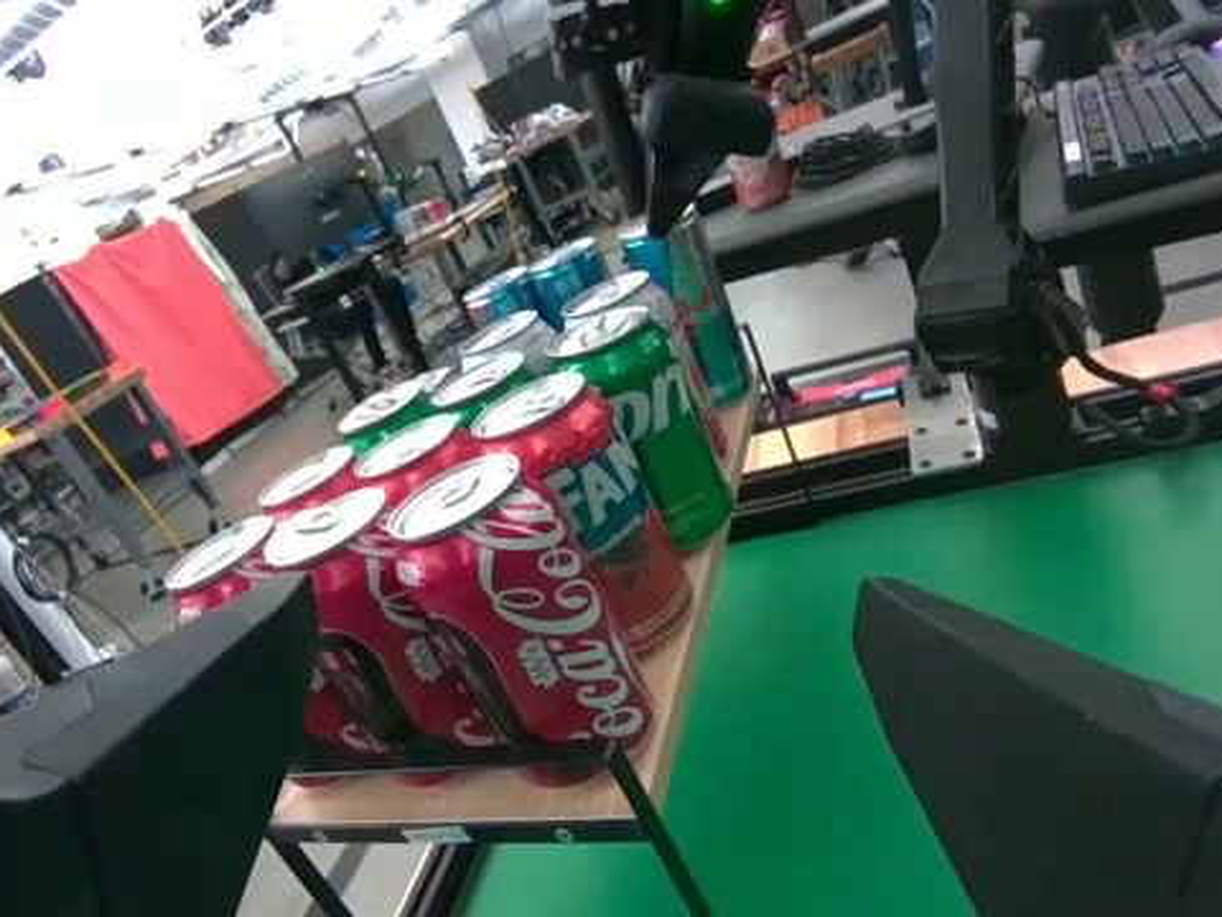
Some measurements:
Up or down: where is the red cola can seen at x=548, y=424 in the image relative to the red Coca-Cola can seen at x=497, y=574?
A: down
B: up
B
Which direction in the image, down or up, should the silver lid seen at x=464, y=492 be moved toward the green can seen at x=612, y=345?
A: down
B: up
B
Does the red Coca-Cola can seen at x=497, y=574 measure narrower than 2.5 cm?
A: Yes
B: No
B
